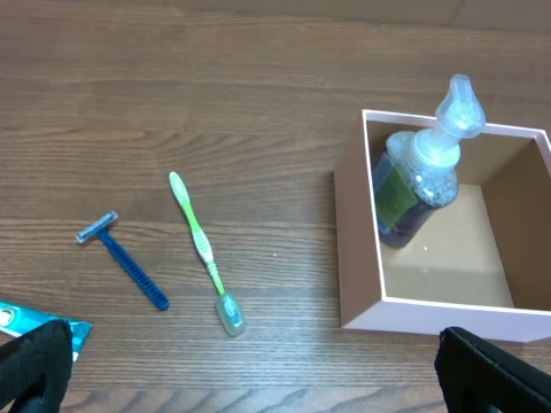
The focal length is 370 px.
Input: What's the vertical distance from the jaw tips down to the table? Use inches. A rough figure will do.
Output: 10 inches
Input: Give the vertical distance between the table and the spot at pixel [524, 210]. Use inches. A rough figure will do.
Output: 2 inches
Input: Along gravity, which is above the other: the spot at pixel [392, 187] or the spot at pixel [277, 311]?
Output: The spot at pixel [392, 187]
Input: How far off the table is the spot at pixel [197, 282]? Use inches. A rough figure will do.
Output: 0 inches
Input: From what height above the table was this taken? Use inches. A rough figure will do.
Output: 14 inches
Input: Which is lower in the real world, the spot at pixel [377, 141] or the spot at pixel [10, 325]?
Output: The spot at pixel [10, 325]
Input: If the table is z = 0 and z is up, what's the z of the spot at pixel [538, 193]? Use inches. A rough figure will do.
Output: 3 inches
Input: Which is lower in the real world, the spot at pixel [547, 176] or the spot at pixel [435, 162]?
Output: The spot at pixel [547, 176]
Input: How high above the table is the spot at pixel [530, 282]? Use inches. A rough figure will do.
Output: 1 inch
